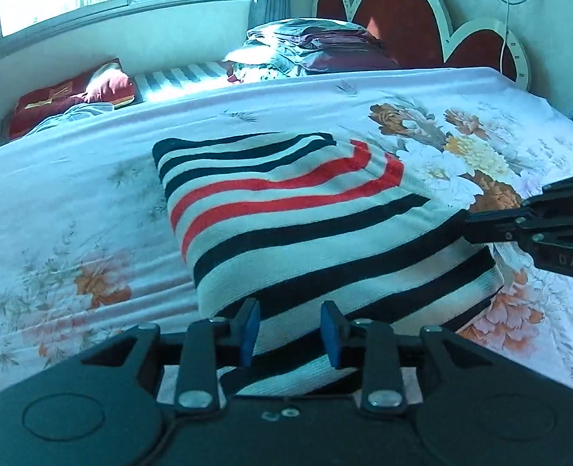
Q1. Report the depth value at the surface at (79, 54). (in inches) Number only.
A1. 50.5

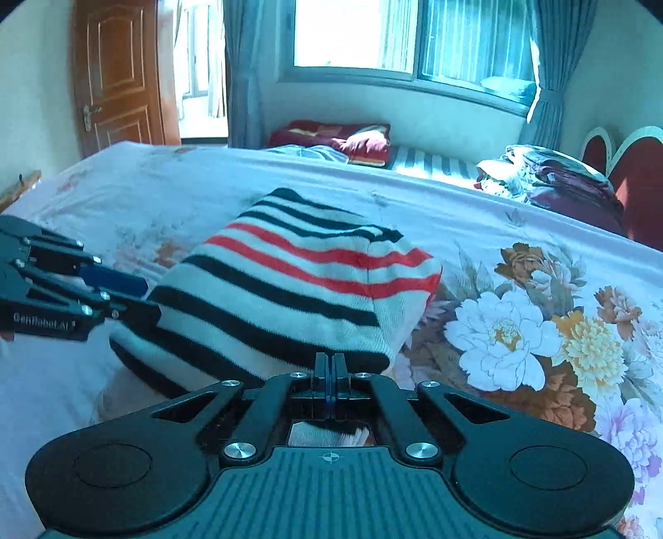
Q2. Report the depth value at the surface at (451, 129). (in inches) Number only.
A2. 62.7

